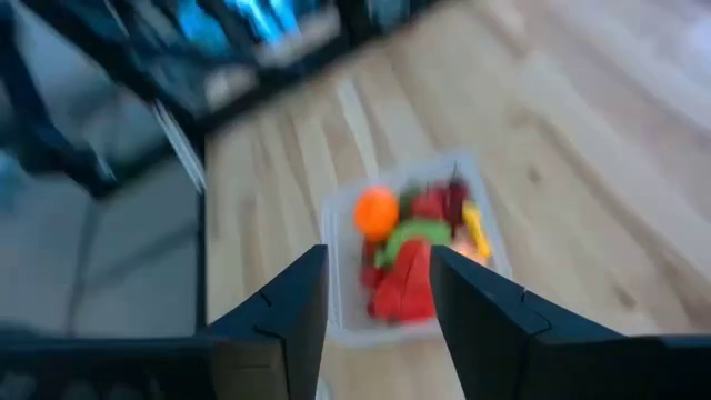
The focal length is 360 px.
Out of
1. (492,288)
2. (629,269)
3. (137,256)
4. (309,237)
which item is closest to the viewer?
(492,288)

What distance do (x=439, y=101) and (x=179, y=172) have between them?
0.481 metres

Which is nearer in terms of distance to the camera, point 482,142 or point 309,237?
point 482,142

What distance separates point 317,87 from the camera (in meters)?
0.616

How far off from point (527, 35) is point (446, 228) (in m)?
0.316

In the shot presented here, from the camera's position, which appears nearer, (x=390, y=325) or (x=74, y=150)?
(x=390, y=325)

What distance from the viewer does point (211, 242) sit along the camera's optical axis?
543 millimetres

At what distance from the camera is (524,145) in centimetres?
41.0

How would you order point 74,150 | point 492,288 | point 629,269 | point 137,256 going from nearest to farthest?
point 492,288, point 629,269, point 137,256, point 74,150

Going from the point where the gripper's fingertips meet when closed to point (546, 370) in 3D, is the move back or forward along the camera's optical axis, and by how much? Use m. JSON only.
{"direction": "back", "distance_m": 0.053}

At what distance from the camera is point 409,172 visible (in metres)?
0.457

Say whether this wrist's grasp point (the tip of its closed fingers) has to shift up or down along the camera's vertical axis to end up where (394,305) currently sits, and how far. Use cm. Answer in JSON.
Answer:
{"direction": "down", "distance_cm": 8.0}

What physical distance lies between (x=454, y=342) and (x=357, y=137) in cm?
45.1

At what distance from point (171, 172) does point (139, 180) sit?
0.093m

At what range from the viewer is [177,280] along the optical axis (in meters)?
0.544

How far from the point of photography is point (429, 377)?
13.31 inches

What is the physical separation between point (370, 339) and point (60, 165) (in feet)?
2.192

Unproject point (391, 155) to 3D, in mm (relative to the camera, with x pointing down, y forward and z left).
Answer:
(-58, 482, -48)

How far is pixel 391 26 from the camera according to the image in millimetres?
599

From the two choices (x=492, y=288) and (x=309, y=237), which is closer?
(x=492, y=288)

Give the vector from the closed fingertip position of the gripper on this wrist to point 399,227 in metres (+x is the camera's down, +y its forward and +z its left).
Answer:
(0.010, 0.257, -0.034)

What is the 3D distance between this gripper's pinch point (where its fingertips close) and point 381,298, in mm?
252

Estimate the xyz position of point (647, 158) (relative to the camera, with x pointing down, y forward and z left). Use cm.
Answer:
(-4.0, 35.0, -28.5)

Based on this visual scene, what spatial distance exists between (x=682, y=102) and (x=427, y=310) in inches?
13.08

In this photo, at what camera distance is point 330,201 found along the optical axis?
48.5cm

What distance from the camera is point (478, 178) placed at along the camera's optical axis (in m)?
0.415

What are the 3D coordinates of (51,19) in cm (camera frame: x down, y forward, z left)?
(-23.8, 47.6, 40.2)
